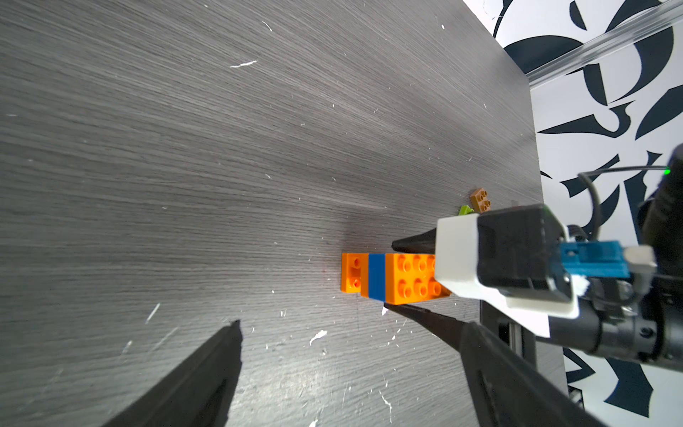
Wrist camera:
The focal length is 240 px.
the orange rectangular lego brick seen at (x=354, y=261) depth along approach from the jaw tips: 10.5 centimeters
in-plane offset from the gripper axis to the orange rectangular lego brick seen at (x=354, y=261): 0.8 centimeters to the right / 4.7 centimeters down
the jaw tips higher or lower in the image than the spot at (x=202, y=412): higher
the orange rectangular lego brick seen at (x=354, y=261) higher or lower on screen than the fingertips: higher
